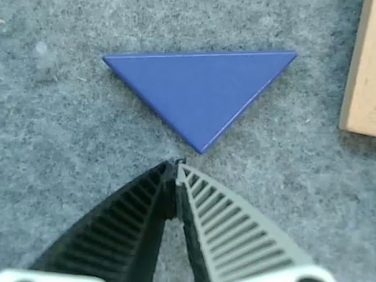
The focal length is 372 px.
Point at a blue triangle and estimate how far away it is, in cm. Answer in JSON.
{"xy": [201, 92], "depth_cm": 11.7}
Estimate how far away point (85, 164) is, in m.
0.13
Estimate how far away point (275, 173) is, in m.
0.12
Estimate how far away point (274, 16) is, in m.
0.13
